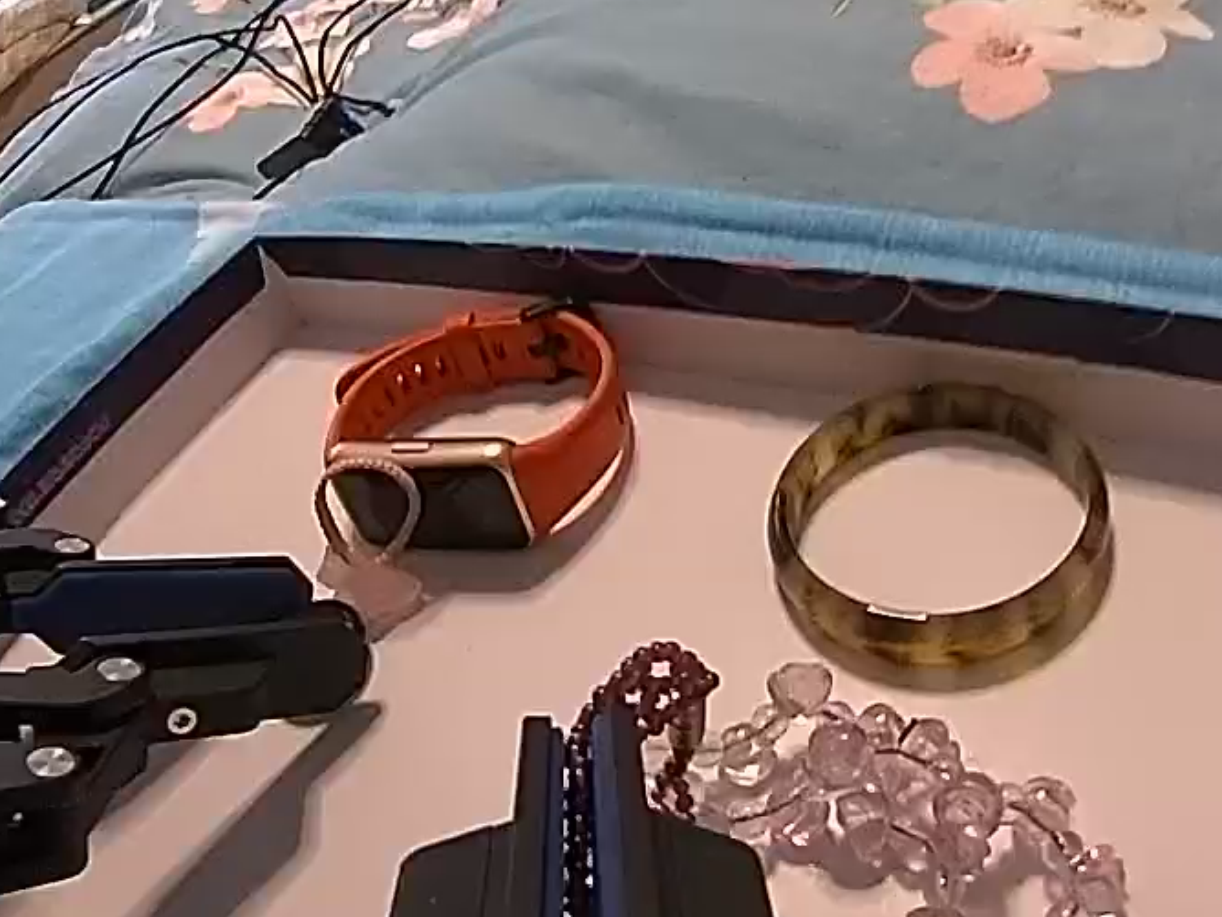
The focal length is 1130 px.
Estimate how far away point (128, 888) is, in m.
0.19
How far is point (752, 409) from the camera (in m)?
0.23
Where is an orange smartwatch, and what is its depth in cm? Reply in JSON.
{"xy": [392, 489], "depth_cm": 22.2}
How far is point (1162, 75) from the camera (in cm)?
38.9
